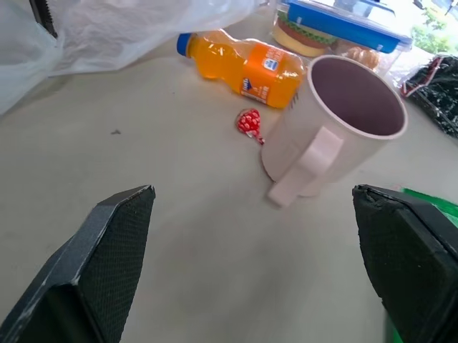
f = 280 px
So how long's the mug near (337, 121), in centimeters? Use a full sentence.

At full length, the mug near (337, 121) measures close to 11.8cm.

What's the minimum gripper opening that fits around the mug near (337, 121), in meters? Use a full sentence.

The width of the mug near (337, 121) is 0.073m.

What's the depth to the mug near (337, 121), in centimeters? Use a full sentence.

The mug near (337, 121) lies at roughly 18.0cm from the camera.

